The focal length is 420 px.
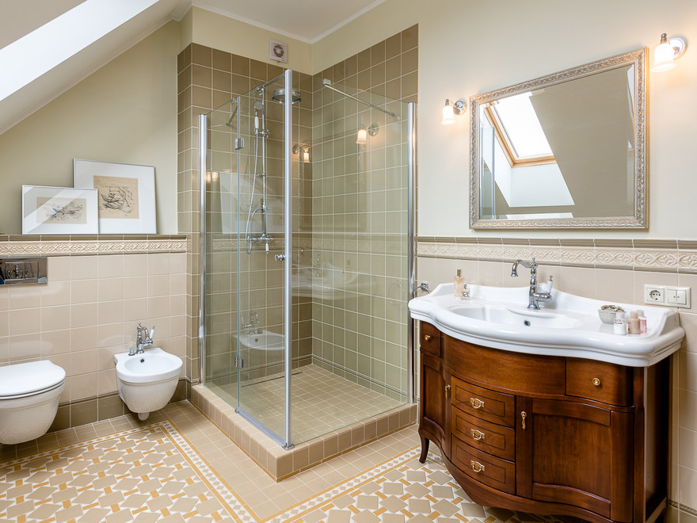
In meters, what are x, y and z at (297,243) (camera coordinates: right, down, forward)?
(-0.28, -0.10, 2.29)

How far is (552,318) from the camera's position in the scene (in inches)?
74.8

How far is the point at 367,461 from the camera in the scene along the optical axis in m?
2.30

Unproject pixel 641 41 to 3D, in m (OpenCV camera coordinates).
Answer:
(1.22, -0.92, 1.78)

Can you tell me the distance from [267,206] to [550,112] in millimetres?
1522

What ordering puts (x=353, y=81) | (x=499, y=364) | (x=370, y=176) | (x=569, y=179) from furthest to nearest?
(x=353, y=81), (x=370, y=176), (x=569, y=179), (x=499, y=364)

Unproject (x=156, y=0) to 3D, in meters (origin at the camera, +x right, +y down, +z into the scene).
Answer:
(-1.11, -1.51, 2.40)

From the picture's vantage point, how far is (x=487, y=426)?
1.75 meters

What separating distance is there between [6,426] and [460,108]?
9.61ft

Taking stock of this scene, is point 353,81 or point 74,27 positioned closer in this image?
point 74,27

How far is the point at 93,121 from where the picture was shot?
2734 millimetres

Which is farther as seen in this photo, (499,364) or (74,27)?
(74,27)

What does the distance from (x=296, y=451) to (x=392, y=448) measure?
1.98 ft

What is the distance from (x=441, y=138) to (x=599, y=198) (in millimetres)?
983

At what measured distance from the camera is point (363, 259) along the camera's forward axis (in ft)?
8.65

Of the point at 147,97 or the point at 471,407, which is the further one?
the point at 147,97

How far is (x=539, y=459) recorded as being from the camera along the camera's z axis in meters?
1.64

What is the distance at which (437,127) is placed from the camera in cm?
259

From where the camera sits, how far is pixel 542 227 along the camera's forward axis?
6.87 feet

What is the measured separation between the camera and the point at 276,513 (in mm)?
1858

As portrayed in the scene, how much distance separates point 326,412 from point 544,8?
8.03ft

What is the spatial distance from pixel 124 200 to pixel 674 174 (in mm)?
3067

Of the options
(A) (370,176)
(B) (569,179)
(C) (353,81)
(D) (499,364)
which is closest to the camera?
(D) (499,364)
